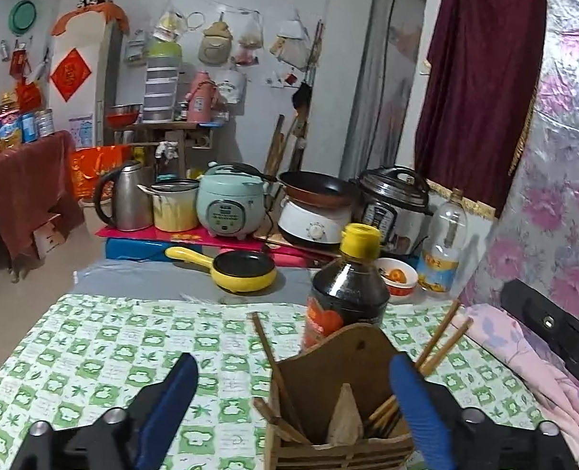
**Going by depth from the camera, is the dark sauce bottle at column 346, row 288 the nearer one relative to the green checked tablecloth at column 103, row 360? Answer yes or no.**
yes

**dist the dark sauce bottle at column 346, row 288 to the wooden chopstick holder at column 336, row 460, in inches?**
6.1 inches

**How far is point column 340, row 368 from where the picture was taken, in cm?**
23.4 centimetres

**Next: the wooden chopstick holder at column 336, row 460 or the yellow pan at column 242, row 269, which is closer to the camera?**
the wooden chopstick holder

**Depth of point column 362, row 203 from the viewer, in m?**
0.899 metres

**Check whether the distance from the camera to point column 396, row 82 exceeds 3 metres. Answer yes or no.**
no

